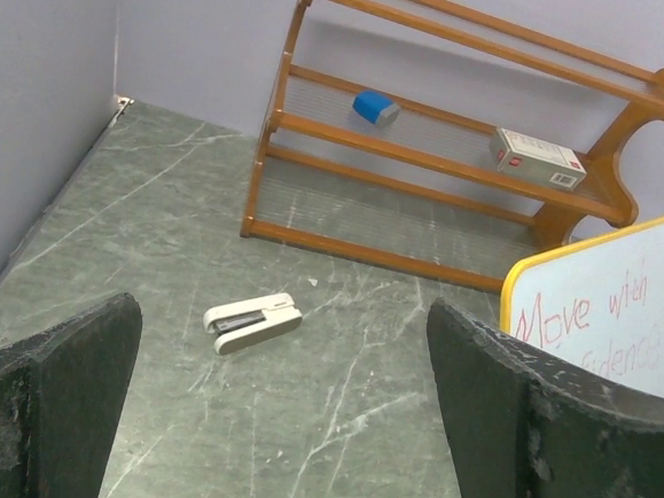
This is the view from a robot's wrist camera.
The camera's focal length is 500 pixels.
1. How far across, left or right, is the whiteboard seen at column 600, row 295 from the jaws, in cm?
right 26.5 centimeters
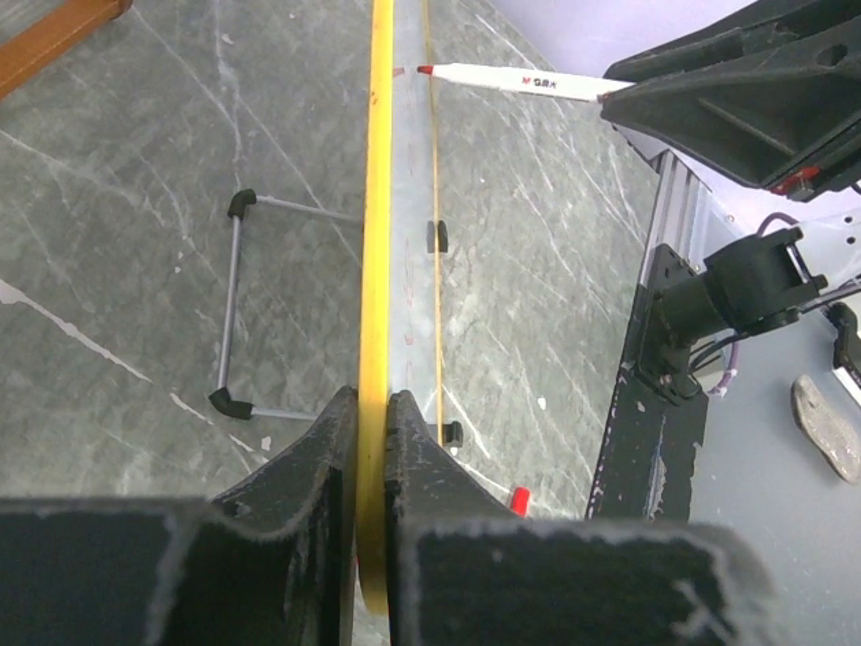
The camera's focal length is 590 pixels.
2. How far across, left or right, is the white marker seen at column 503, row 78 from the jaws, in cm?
right 4.7 centimeters
